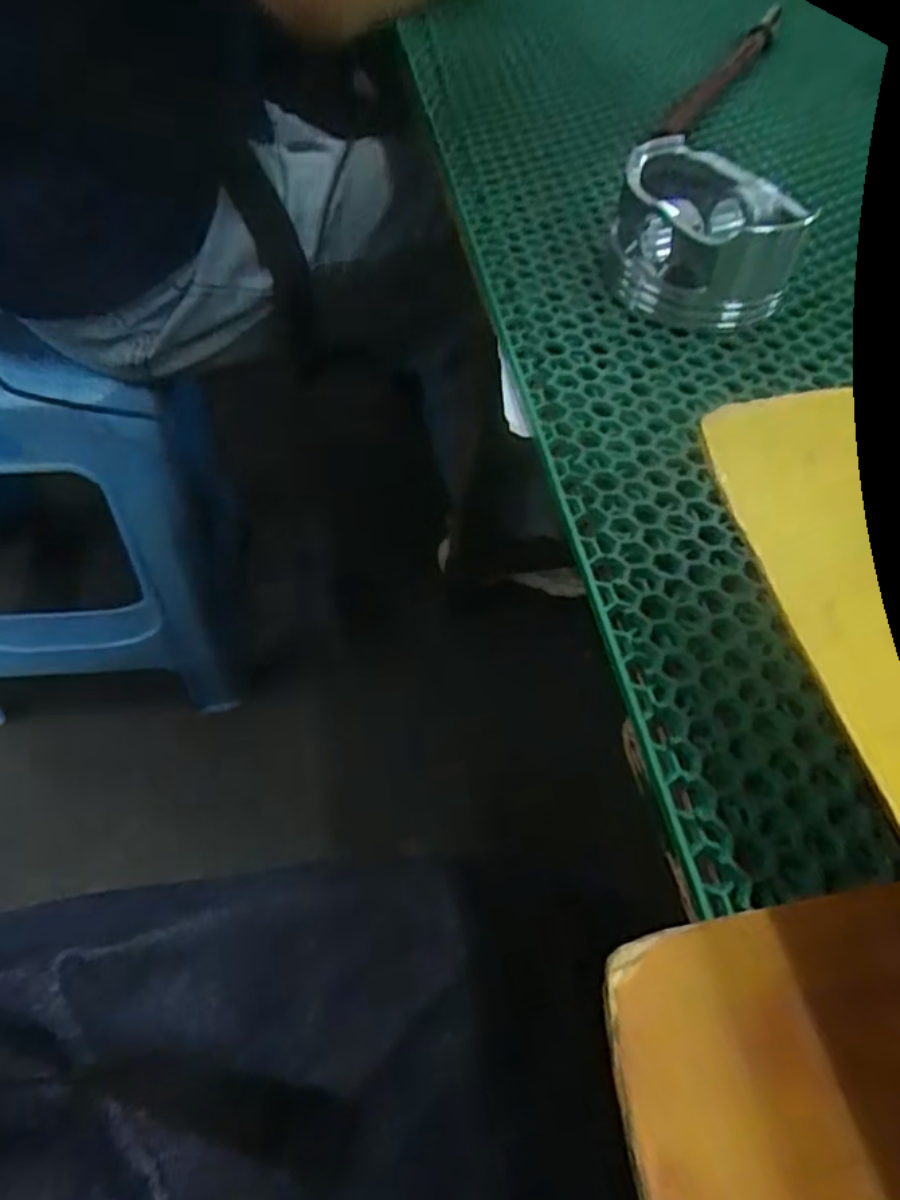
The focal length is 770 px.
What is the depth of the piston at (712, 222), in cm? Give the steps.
Endpoints: (616, 204), (787, 289)
Actual size ≈ 9.0 cm
Size in pixels = √((787 - 616)² + (289 - 204)²) = 191 px
Depth = focal length × actual size / size in pixels = 770 × 9.0 / 191 = 36.3 cm
